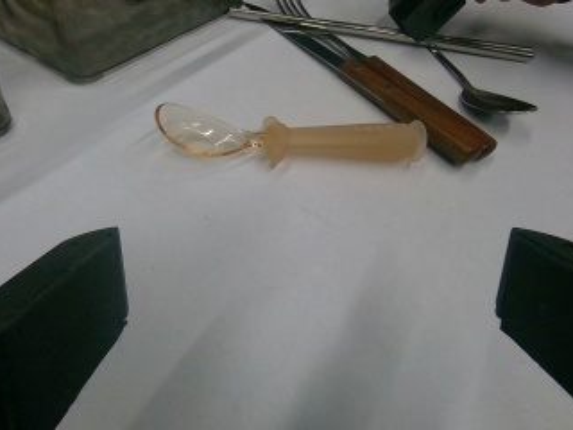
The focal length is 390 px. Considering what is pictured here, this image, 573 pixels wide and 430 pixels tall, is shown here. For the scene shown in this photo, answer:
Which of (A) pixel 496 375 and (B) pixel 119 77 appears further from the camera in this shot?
(B) pixel 119 77

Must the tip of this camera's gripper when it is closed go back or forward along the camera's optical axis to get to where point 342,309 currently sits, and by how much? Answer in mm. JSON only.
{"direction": "forward", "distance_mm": 28}

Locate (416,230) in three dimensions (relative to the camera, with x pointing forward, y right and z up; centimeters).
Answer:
(17.3, 5.7, -0.7)

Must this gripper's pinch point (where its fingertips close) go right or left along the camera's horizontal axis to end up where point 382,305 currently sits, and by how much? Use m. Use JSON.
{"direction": "right", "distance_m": 0.028}

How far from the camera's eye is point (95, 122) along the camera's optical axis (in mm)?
179

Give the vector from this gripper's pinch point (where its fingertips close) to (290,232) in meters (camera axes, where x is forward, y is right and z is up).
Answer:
(0.046, -0.005, -0.001)

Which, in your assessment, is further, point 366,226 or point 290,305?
point 366,226

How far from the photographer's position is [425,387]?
12.8 centimetres

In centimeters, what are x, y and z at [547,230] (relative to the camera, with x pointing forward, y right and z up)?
(18.8, 12.4, -0.7)

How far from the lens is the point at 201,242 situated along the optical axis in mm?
148

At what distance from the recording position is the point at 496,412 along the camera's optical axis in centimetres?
12.7

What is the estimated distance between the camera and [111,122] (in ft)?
0.59

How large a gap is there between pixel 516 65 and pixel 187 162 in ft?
0.91

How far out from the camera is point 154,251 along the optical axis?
141 millimetres

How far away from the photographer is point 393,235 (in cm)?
16.8

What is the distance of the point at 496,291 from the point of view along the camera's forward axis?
157mm

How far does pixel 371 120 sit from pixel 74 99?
0.16m

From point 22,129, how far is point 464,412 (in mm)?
207

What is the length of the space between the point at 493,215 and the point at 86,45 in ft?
0.70

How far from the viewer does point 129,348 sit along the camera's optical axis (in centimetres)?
11.8

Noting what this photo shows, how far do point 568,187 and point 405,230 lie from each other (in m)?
0.11

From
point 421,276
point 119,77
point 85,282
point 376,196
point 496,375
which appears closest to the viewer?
point 85,282

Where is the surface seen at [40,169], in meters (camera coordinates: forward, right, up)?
(0.156, -0.102, 0.019)

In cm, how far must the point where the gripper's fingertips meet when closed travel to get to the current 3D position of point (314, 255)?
4.2

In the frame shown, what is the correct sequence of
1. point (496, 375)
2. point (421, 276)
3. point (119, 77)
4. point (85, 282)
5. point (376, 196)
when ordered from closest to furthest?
point (85, 282), point (496, 375), point (421, 276), point (376, 196), point (119, 77)

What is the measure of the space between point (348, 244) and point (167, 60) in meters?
0.15
